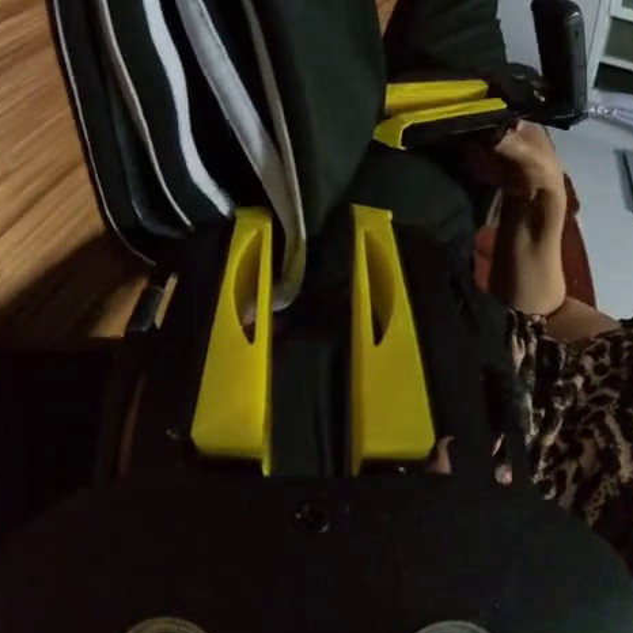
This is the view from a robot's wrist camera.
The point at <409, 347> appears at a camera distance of 3.3 inches.
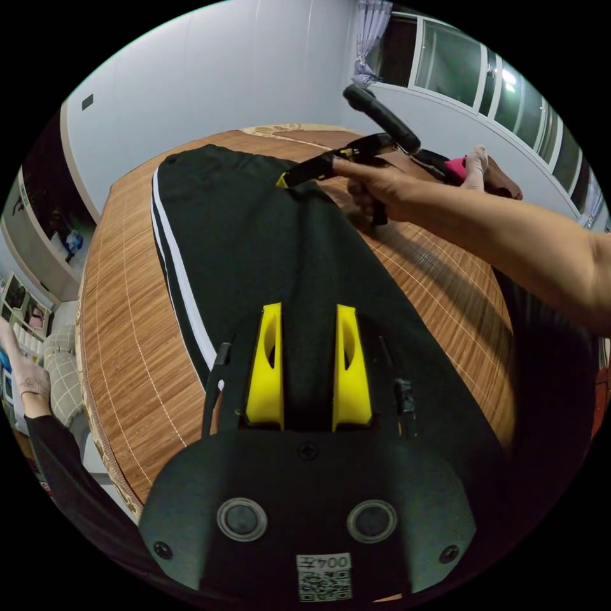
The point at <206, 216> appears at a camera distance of 8.6 inches.
